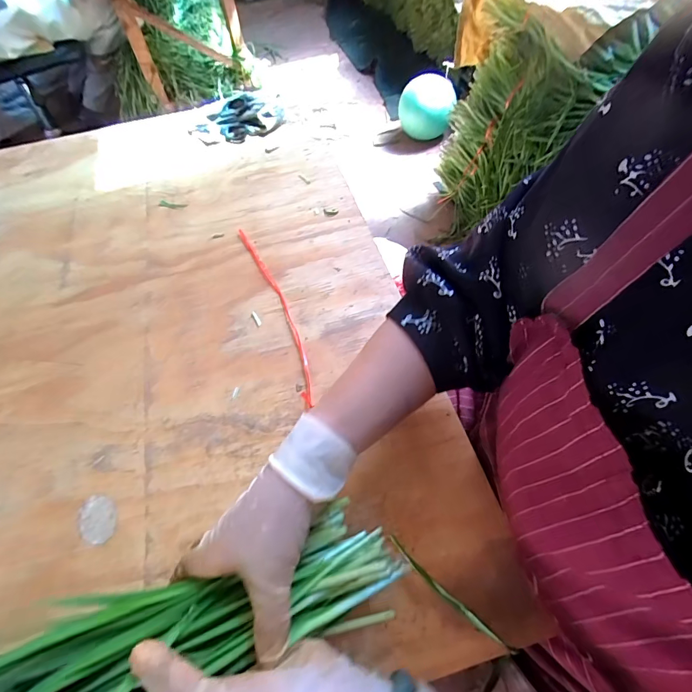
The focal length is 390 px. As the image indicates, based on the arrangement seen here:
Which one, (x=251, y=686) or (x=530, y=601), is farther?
(x=530, y=601)

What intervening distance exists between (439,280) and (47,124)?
2.085 m

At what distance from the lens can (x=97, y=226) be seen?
58.9cm

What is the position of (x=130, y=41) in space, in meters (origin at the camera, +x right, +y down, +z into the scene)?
(-0.753, -1.064, 1.380)

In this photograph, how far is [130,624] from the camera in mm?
250

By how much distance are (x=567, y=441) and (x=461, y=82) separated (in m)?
2.033

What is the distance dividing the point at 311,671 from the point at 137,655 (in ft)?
0.312

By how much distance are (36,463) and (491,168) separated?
42.30 inches

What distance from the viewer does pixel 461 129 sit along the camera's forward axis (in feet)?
3.682

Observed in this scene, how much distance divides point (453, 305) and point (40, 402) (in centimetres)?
44.8

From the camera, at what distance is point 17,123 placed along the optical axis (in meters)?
1.836

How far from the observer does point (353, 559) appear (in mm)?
276

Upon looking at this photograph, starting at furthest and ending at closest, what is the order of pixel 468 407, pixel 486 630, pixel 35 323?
pixel 35 323 → pixel 468 407 → pixel 486 630

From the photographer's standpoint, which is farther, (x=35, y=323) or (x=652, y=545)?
(x=35, y=323)

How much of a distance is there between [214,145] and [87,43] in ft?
4.117

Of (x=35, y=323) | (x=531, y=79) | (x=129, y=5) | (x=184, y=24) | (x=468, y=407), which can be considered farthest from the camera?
(x=184, y=24)

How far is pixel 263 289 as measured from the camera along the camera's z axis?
50.4 centimetres

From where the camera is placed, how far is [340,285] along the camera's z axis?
1.632 feet

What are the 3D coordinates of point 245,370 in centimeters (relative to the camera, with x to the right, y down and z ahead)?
(-11.2, 2.7, 43.9)

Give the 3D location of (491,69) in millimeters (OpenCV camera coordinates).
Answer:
(355, -673, 961)

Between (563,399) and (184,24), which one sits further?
(184,24)

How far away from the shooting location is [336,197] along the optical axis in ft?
1.967

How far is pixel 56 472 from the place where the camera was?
0.387m
